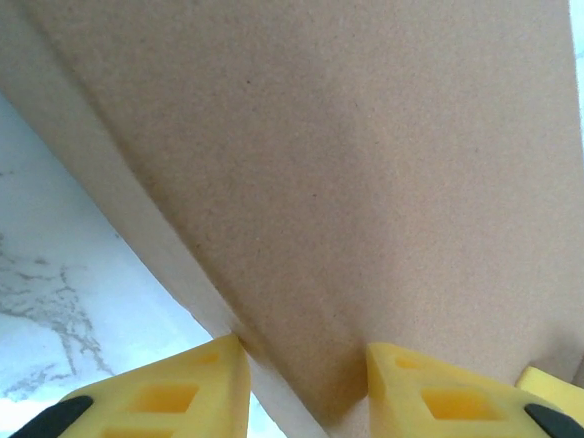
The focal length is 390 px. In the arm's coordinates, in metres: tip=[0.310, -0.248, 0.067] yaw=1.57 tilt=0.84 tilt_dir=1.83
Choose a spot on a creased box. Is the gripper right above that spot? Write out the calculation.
Creased box: at (367, 180)
Going straight down, the gripper lands at: (309, 360)
Offset right in the image ≈ 0.016 m
Offset up in the image ≈ 0.042 m
Image right, in the arm's axes = (cos(yaw), sin(yaw)) = (cos(1.57), sin(1.57)) = (0.001, 1.000)
Image up, in the arm's axes = (-sin(yaw), cos(yaw)) = (-1.000, 0.001)
Move = offset right × image right + offset up × image up = 0.016 × (0.001, 1.000) + 0.042 × (-1.000, 0.001) = (-0.042, 0.016) m
New position = tip + move = (0.310, -0.248) + (-0.042, 0.016) = (0.268, -0.232) m
Length of the move = √((-0.042)² + 0.016²) = 0.045 m
Lined up (within 0.02 m)? 0.045 ≥ 0.02, so no
